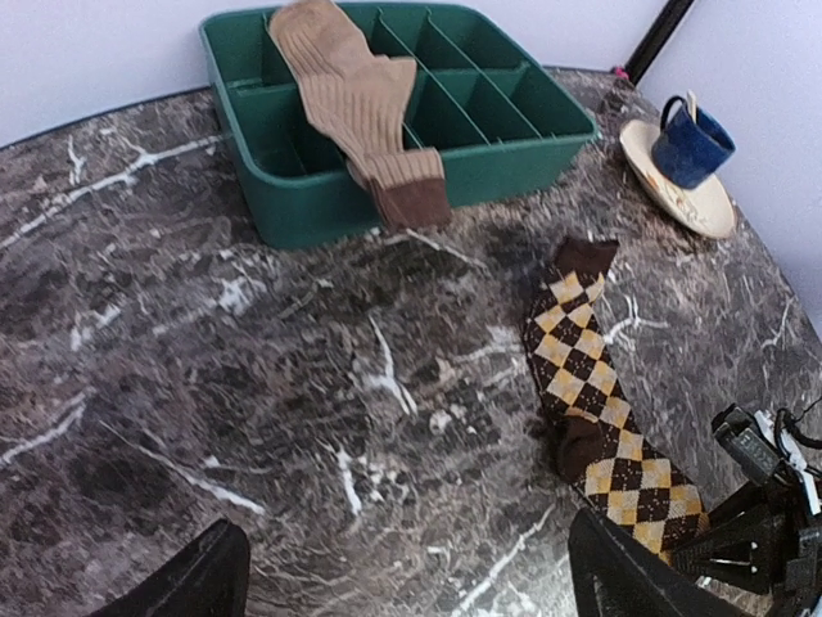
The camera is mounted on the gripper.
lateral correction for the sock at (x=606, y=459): Right: 144 millimeters
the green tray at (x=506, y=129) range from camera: 370 millimeters
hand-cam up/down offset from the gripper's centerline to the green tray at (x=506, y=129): Up: 86 millimeters
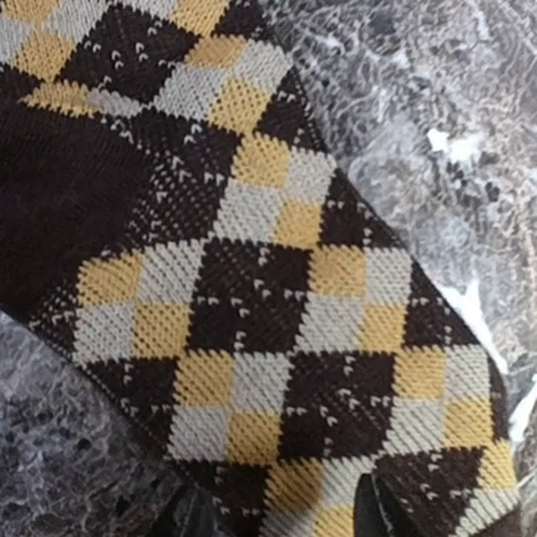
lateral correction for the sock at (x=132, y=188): Left: 32 millimeters
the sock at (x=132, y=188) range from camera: 104 millimeters
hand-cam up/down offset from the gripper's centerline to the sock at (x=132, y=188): Up: 54 millimeters
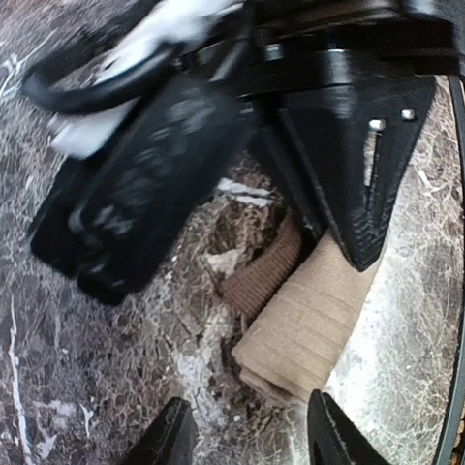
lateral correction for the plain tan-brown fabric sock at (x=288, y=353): Right: 15 millimeters
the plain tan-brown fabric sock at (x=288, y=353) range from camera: 125 millimeters
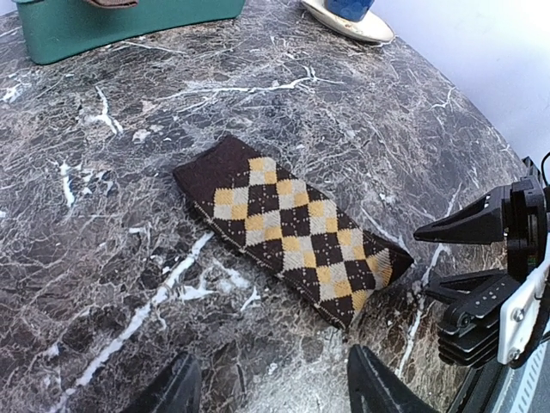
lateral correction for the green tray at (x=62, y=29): Left: 203 millimeters
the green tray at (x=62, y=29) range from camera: 202 millimeters
